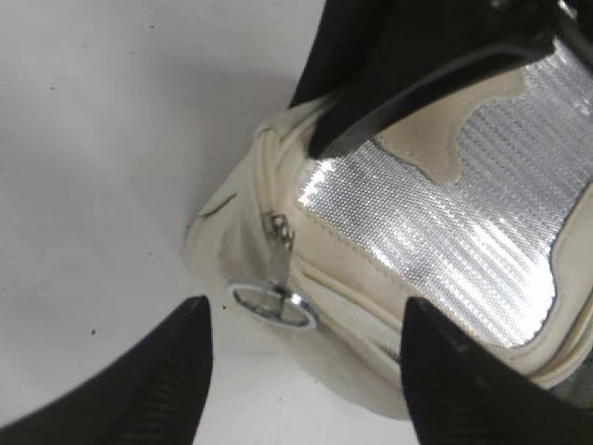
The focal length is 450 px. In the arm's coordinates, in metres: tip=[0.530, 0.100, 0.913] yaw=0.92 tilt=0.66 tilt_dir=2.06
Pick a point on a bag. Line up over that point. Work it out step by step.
Bag: pixel (439, 187)
Going straight down, the gripper lands at: (219, 324)
Offset right in the image ≈ 0.059 m
Offset up in the image ≈ 0.053 m
Image right, in the arm's axes = (cos(yaw), sin(yaw)) = (cos(0.92), sin(0.92)) = (0.606, 0.796)
Image up, in the arm's axes = (-sin(yaw), cos(yaw)) = (-0.796, 0.606)
Move = offset right × image right + offset up × image up = 0.059 × (0.606, 0.796) + 0.053 × (-0.796, 0.606) = (-0.006, 0.079) m
Target = tip + move = (0.530, 0.100) + (-0.006, 0.079) = (0.524, 0.179) m
Distance to move = √((-0.006)² + 0.079²) = 0.079 m
Already lined up (within 0.02 m)? 0.079 ≥ 0.02, so no
